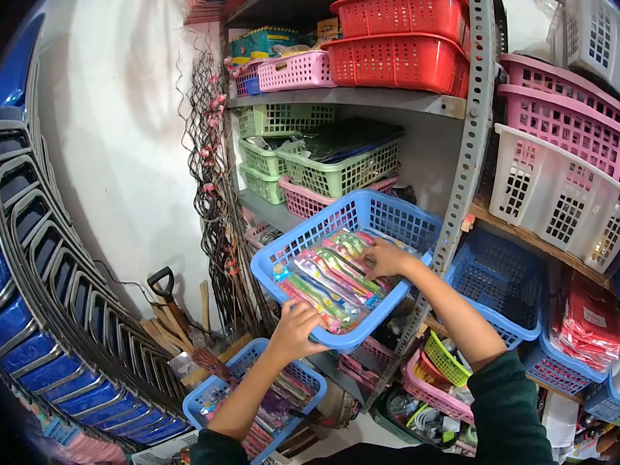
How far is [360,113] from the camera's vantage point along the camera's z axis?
0.892m

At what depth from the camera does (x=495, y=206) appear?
329 mm

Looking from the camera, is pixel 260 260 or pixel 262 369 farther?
pixel 260 260

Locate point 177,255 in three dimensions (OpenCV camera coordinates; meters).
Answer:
(-0.673, 0.115, 1.068)

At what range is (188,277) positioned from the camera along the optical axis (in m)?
1.160

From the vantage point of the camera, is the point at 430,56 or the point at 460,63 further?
the point at 460,63

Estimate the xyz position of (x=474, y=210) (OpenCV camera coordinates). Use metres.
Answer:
(0.307, -0.042, 0.368)

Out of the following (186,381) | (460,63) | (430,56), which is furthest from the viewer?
(186,381)

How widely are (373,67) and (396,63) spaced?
0.151 ft

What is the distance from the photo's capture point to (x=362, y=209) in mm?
700

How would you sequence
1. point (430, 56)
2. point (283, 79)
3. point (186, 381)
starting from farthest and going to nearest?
point (186, 381) > point (283, 79) > point (430, 56)

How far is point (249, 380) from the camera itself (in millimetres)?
352

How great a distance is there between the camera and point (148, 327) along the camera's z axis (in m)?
0.870

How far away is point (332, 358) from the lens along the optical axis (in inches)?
50.61

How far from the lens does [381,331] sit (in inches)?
32.74

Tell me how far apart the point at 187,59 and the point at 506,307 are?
1488 mm

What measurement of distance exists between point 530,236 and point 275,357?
502mm

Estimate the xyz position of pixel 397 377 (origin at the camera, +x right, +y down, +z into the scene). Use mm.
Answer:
(339, 581, 773)

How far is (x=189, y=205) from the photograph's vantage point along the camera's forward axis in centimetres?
98.4

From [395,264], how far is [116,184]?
107.9 cm

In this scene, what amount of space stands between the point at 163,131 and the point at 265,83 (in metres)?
0.537

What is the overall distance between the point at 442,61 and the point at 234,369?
0.958 meters

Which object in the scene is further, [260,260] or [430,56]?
[260,260]
